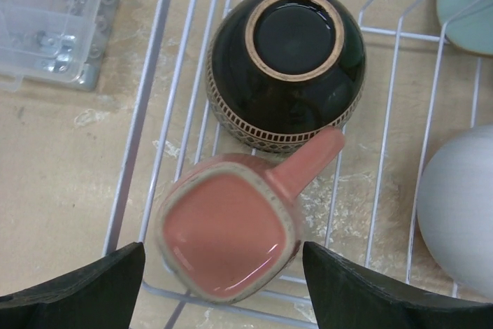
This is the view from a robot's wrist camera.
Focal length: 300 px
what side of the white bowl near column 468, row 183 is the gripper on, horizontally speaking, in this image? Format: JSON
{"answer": "left"}
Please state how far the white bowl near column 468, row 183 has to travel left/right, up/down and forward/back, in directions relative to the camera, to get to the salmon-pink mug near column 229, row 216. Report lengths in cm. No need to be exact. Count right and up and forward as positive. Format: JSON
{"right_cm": -14, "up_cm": -1, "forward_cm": -6}
